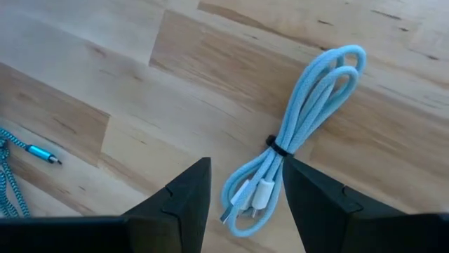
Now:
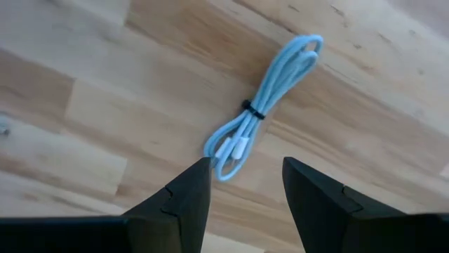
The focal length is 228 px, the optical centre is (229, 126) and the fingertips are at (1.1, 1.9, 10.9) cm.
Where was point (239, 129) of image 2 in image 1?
[259, 170]
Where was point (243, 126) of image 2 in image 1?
[263, 167]
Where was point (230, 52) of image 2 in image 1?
[251, 81]
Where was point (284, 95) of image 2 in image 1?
[319, 128]
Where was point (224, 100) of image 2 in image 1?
[245, 135]
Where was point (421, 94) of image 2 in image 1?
out of view
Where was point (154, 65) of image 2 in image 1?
[176, 100]
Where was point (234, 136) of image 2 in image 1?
[253, 179]
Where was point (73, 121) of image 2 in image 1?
[106, 154]
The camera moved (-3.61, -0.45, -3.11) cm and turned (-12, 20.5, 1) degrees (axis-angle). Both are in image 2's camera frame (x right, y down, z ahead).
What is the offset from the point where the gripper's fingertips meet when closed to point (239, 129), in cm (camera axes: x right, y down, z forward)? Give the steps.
Same point in image 1: (259, 170)
Lens distortion: small
With the camera's turn undone = (259, 170) rotated by (12, -20.5, -1) degrees = (177, 122)
Parallax in x = 177 − 239 = -62 px
Pixels from centre = 177 − 229 = -52 px
Depth = (focal length × move right − pixels from centre × move ahead) ÷ parallax = (228 × (-3.61) − (-52) × (-3.11)) ÷ (-62) = (-823.08 − 161.72) ÷ (-62) = -984.8 ÷ (-62) = 15.9 cm
Right of the camera = (x − centre x) × depth ÷ focal length = (239 − 229) × 15.9 ÷ 228 = 0.7 cm
Down from the camera = (y − centre y) × depth ÷ focal length = (129 − 126) × 15.9 ÷ 228 = 0.2 cm
From the fingertips = (right, down, depth) − fingertips = (0.7, 0.2, 15.9) − (1.1, 1.9, 10.9) = (-0.4, -1.7, 5.0) cm
If I closed now, would that point be between the fingertips? no
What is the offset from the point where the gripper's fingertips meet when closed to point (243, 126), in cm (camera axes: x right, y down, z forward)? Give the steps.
Same point in image 1: (263, 167)
Lens distortion: small
With the camera's turn undone = (263, 167) rotated by (12, -20.5, -1) degrees = (181, 119)
Parallax in x = 181 − 243 = -62 px
Pixels from centre = 181 − 229 = -48 px
Depth = (focal length × move right − pixels from centre × move ahead) ÷ parallax = (228 × (-3.61) − (-48) × (-3.11)) ÷ (-62) = (-823.08 − 149.28) ÷ (-62) = -972.36 ÷ (-62) = 15.7 cm
Right of the camera = (x − centre x) × depth ÷ focal length = (243 − 229) × 15.7 ÷ 228 = 1.0 cm
Down from the camera = (y − centre y) × depth ÷ focal length = (126 − 126) × 15.7 ÷ 228 = 0.0 cm
From the fingertips = (right, down, depth) − fingertips = (1.0, 0.0, 15.7) − (1.1, 1.9, 10.9) = (-0.1, -1.9, 4.8) cm
If I closed now, would that point be between the fingertips? no
